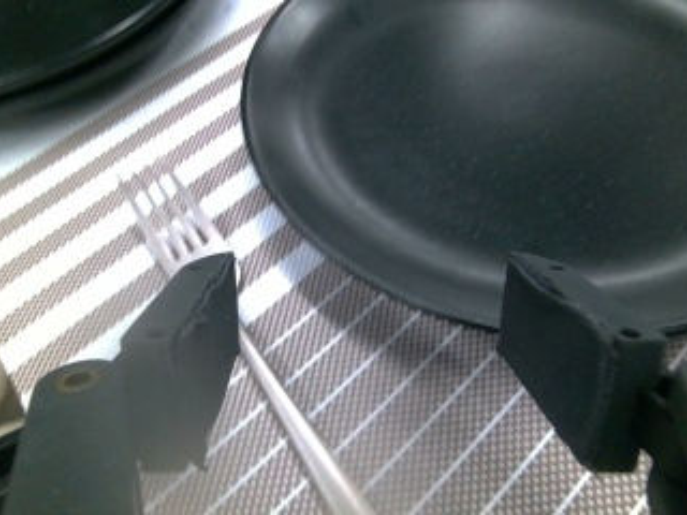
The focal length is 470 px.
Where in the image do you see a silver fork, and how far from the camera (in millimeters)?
(170, 219), 183 millimeters

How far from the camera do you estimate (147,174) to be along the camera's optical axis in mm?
196

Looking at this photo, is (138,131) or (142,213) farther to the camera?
(138,131)

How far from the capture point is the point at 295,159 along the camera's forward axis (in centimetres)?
16.6

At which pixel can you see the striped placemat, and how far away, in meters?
(413, 428), 0.136 meters

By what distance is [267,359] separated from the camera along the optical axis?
0.150 metres

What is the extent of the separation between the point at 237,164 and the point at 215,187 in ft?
0.046

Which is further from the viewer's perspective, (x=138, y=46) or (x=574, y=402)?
(x=138, y=46)

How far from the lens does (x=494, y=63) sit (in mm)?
197

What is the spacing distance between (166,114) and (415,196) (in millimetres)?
125

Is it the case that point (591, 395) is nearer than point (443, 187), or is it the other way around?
point (591, 395)

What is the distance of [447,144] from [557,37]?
76 mm

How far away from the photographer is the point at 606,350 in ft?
0.229

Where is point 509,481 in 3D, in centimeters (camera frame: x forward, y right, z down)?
(12.7, 4.5, 6.1)

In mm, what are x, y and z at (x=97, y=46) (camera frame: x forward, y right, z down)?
(185, -100, -86)

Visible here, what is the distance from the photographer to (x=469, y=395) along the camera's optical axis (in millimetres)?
139

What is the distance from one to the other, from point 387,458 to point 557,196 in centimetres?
10.2

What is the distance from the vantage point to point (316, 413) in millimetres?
141

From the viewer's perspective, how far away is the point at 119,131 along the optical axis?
0.210 meters
